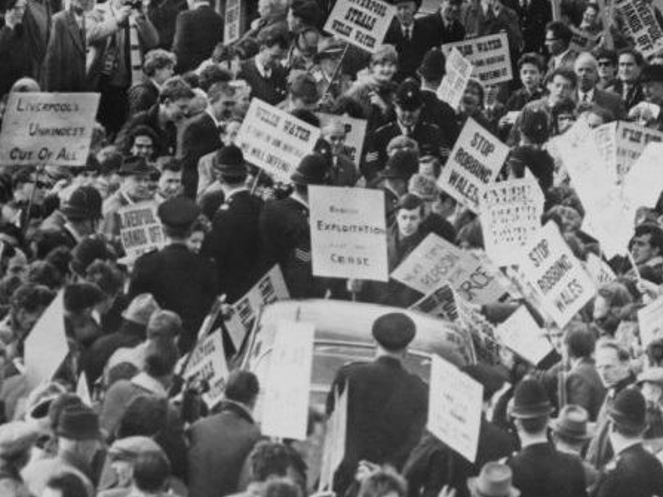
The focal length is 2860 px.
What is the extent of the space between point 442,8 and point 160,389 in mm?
12572

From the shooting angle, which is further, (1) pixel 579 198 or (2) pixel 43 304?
(1) pixel 579 198

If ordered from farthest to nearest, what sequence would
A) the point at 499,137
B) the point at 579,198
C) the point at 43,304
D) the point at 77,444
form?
the point at 499,137 > the point at 579,198 > the point at 43,304 > the point at 77,444

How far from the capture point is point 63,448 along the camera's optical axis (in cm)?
1446

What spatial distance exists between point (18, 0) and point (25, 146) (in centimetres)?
447

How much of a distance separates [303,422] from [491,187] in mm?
5265

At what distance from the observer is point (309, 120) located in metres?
21.0

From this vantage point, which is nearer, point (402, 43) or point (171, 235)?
point (171, 235)

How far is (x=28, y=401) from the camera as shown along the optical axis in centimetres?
1556

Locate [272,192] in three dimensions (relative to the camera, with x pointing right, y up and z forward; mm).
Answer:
(-430, 409, 20768)

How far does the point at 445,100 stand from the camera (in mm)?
23994

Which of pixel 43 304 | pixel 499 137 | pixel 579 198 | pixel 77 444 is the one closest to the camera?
pixel 77 444

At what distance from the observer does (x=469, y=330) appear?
1784cm

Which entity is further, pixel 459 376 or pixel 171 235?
pixel 171 235

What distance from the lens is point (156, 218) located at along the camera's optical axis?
64.0ft

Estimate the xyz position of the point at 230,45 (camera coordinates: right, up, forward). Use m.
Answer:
(-0.91, 1.83, 25.79)

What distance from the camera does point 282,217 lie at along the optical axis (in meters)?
18.9

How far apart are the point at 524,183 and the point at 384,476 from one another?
6.49m

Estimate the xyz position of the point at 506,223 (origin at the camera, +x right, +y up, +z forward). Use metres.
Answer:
(1.20, 0.17, 19.61)

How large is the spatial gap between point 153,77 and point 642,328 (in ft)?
25.8

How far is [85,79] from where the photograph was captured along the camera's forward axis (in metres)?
25.1

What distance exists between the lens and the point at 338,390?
15238 millimetres

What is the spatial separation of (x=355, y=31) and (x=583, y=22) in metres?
4.59
